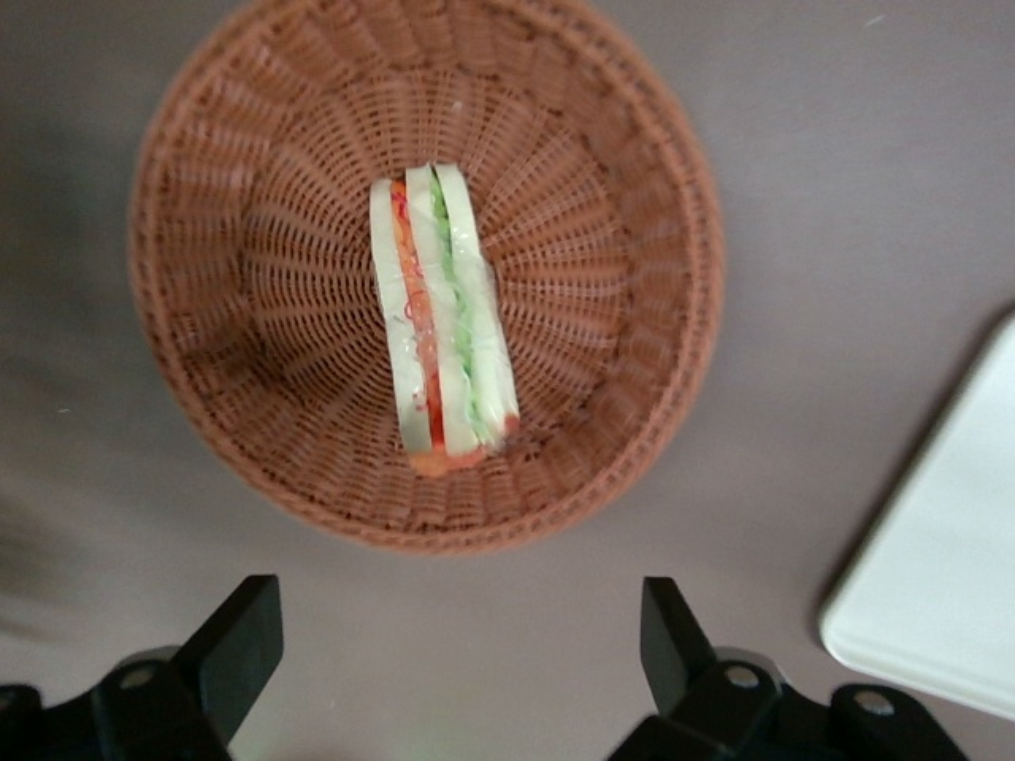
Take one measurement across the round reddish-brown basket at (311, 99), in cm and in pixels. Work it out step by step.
Actual size ≈ 29.7 cm
Edges: (134, 276), (722, 276)
Apparent size = 722 − 134 = 588 px
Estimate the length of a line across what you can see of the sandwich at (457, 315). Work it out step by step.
Actual size ≈ 5.0 cm
Edges: (386, 328), (497, 309)
Apparent size = √((497 − 386)² + (328 − 309)²) = 113 px
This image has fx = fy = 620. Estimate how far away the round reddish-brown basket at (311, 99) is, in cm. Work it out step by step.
Depth = focal length × actual size ÷ apparent size = 620 × 29.7 ÷ 588 = 31.3 cm
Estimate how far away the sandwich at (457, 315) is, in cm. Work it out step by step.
Depth = focal length × actual size ÷ apparent size = 620 × 5.0 ÷ 113 = 27.4 cm
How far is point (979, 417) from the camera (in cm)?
36.0
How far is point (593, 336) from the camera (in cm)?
35.0
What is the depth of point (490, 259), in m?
0.34
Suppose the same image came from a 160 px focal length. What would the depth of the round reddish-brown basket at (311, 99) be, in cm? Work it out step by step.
Depth = focal length × actual size ÷ apparent size = 160 × 29.7 ÷ 588 = 8.1 cm
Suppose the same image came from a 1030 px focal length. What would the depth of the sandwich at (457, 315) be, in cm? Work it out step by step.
Depth = focal length × actual size ÷ apparent size = 1030 × 5.0 ÷ 113 = 45.6 cm
